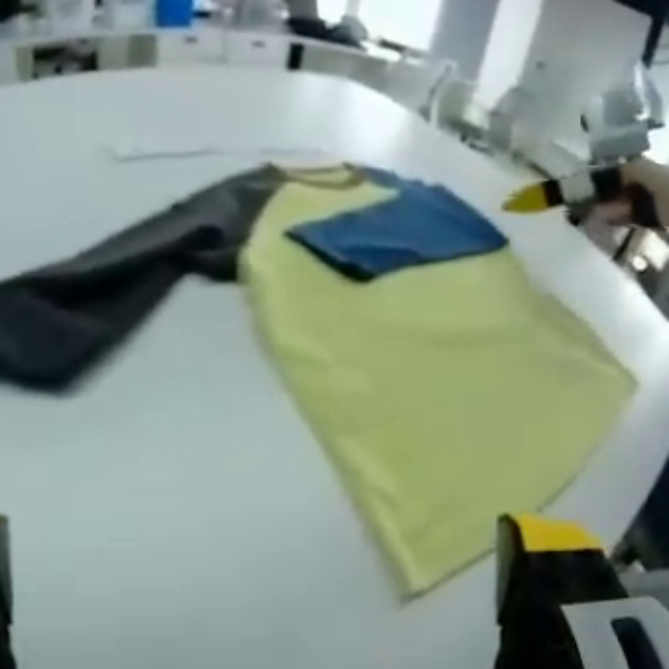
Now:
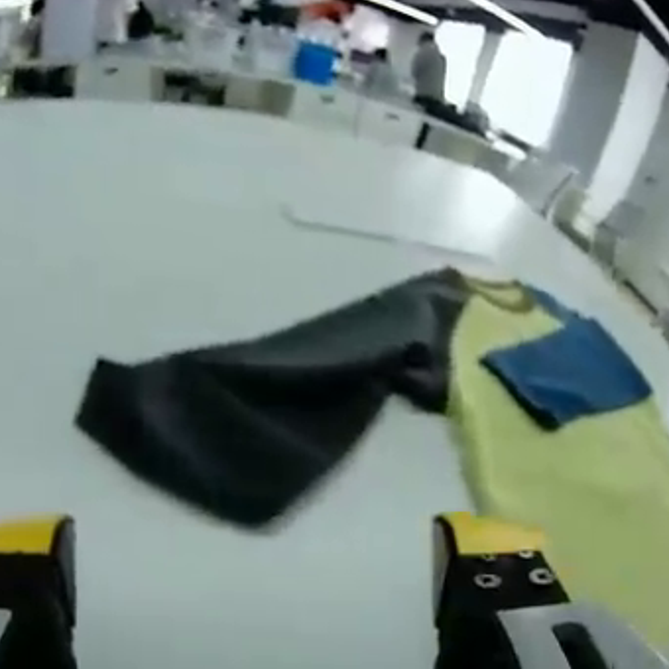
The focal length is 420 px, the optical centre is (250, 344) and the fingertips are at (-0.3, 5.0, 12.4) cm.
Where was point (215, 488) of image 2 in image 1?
[32, 368]
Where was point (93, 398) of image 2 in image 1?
out of view
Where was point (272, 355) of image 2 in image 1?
[79, 264]
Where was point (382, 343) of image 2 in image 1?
[171, 235]
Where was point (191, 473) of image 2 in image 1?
[15, 367]
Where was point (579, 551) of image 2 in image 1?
[401, 388]
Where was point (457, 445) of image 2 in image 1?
[249, 306]
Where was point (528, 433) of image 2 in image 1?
[334, 287]
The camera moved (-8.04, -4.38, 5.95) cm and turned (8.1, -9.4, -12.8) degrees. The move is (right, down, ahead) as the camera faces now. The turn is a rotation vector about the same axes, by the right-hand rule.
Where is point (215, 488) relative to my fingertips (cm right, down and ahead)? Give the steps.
In image 1: (32, 368)
Lens distortion: too large to triangulate
Estimated depth ≈ 18.0 cm
Right of the camera ≈ -1.5 cm
Down from the camera ≈ 6.5 cm
Offset = (right, down, depth) − fingertips = (-1.5, 6.5, 18.0) − (-0.3, 5.0, 12.4) = (-1.2, 1.5, 5.6) cm
If I closed now, would that point be between the fingertips? no
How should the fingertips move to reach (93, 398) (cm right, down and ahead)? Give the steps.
In image 1: out of view, so can't triangulate
Estimated depth ≈ 20.4 cm
Right of the camera ≈ -8.1 cm
Down from the camera ≈ 2.8 cm
Offset = (right, down, depth) − fingertips = (-8.1, 2.8, 20.4) − (-0.3, 5.0, 12.4) = (-7.8, -2.2, 8.0) cm
If I closed now, would that point be between the fingertips? no
